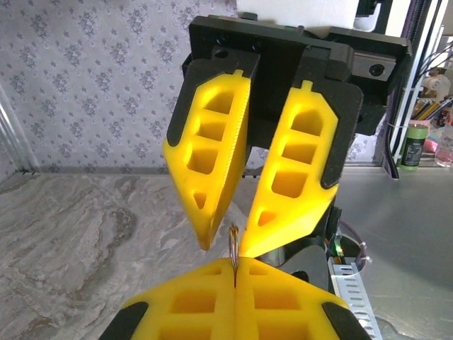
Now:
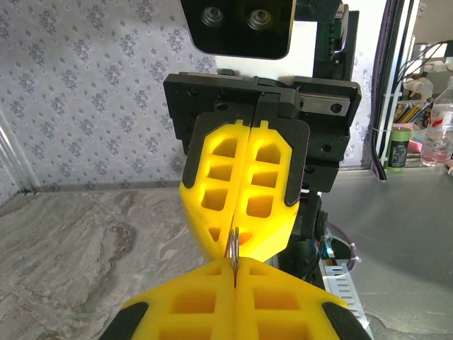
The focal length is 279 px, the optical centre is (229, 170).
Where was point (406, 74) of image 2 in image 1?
[430, 67]
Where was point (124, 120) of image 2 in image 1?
[129, 101]
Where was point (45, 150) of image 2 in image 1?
[45, 129]
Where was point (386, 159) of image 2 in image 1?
[400, 156]
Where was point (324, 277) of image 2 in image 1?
[333, 276]
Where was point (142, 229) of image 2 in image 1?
[143, 216]
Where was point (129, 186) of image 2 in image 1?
[130, 171]
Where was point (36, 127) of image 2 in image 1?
[36, 105]
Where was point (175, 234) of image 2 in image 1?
[177, 223]
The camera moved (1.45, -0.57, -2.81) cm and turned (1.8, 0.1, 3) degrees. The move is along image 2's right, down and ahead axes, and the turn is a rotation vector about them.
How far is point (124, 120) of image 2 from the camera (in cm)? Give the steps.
Match in image 1: (129, 101)
Lens distortion: small
Corrected for the turn = (129, 101) rotated by (-1.8, -0.1, -3) degrees = (126, 115)
Shift in y = 115 - 120 = -5 px, too small to triangulate
Depth ≈ 75.0 cm
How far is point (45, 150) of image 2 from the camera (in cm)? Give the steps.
Match in image 1: (45, 129)
Lens distortion: small
Corrected for the turn = (45, 129) rotated by (-1.8, -0.1, -3) degrees = (43, 148)
Shift in x = 43 - 45 = -2 px, too small to triangulate
Depth ≈ 80.9 cm
